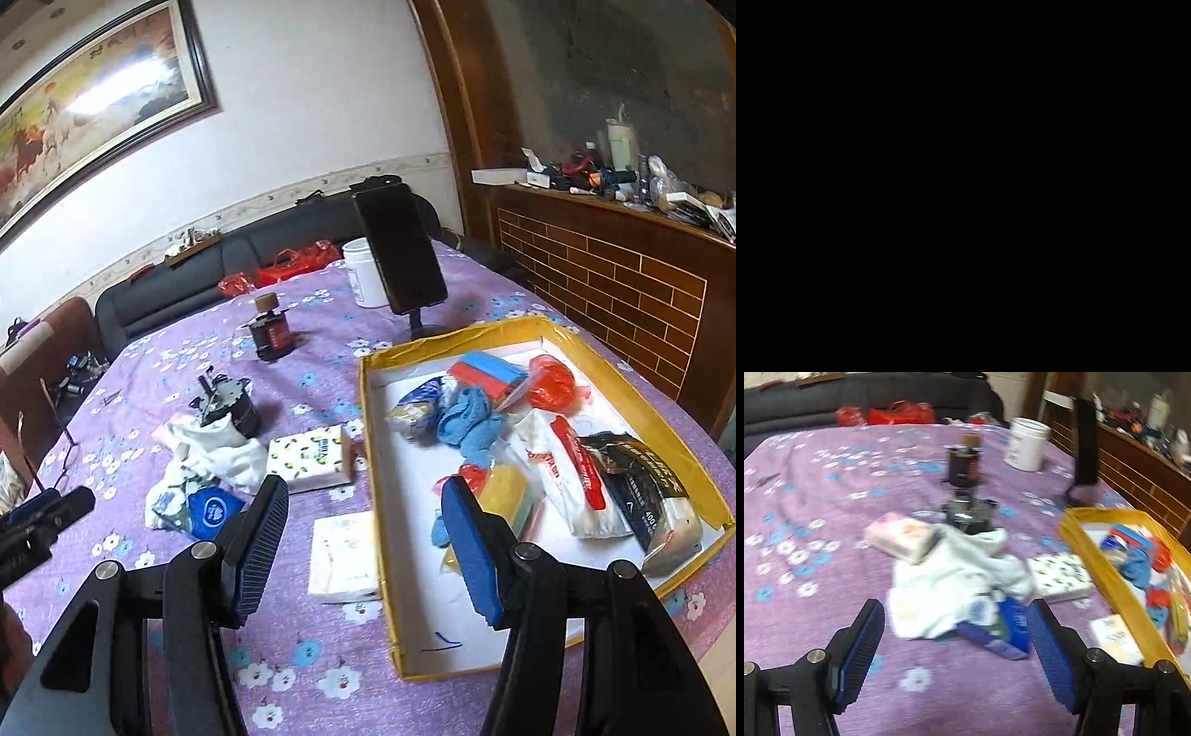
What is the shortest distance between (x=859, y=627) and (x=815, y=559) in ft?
0.736

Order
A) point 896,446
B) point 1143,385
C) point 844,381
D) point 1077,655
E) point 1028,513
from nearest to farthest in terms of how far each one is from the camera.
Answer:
point 1077,655 < point 1028,513 < point 896,446 < point 1143,385 < point 844,381

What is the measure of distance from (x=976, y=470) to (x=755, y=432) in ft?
4.705

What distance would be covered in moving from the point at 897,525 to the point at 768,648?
202 millimetres

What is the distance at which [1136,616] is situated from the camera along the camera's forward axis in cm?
23.8

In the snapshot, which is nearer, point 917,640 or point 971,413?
point 917,640

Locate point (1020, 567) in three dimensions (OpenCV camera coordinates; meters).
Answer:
(0.057, 0.015, 0.273)

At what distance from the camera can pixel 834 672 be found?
0.221ft

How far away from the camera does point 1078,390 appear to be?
1332mm

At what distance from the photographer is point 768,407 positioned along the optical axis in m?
0.957

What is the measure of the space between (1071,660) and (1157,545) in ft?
1.319

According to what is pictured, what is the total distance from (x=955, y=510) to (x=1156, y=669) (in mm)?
260

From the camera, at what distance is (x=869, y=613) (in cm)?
10.2

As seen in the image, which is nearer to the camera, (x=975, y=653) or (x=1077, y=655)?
(x=1077, y=655)

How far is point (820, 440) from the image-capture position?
0.536 meters

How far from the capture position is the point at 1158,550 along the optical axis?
345 mm

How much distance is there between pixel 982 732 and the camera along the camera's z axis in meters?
0.168

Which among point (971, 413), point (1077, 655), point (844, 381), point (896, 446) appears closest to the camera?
point (1077, 655)

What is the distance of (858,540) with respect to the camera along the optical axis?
30.5 cm

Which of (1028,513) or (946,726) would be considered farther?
(1028,513)

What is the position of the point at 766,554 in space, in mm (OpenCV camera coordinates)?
(-249, 5, 252)

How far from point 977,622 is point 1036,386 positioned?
5.955 ft

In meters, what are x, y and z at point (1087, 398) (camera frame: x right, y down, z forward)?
(0.797, -0.983, 1.329)
